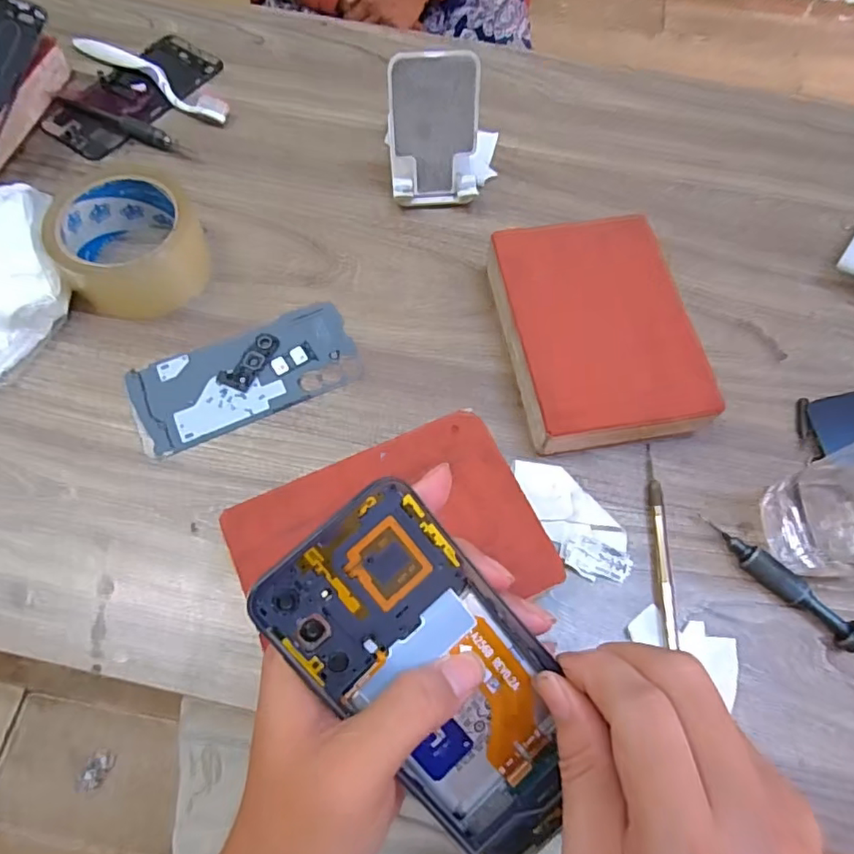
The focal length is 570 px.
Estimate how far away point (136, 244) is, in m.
0.386
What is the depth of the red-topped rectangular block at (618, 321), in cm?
39.2
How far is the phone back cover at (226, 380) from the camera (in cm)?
39.6
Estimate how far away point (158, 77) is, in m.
0.501
